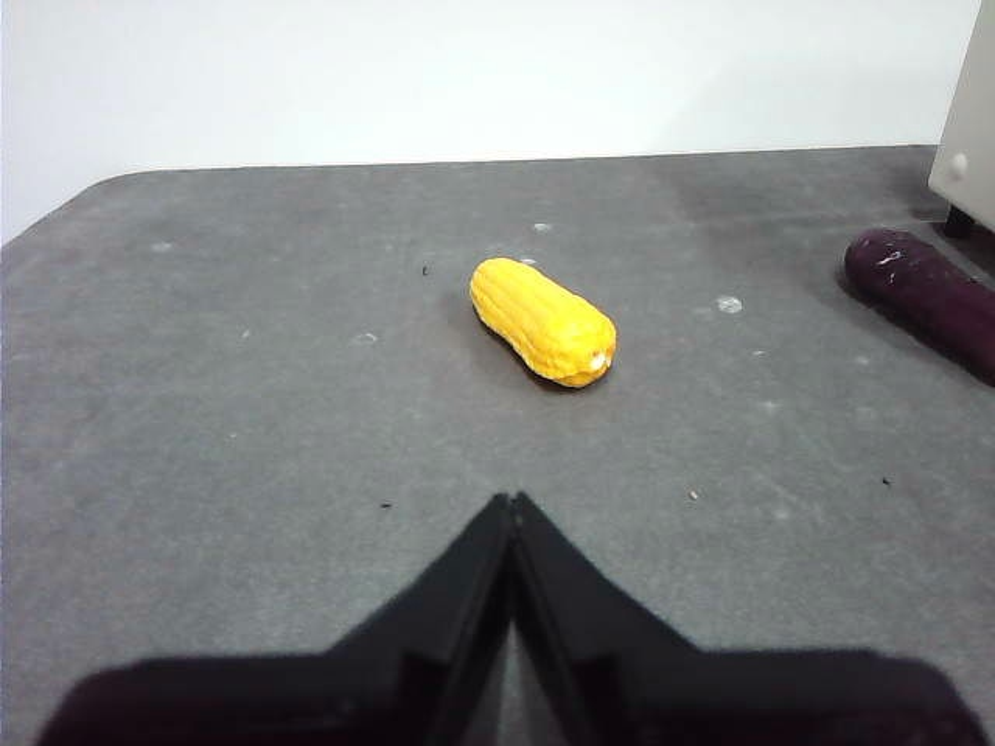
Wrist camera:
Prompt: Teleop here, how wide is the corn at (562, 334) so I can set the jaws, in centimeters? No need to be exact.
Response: 5

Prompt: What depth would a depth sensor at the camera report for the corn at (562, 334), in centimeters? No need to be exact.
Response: 36

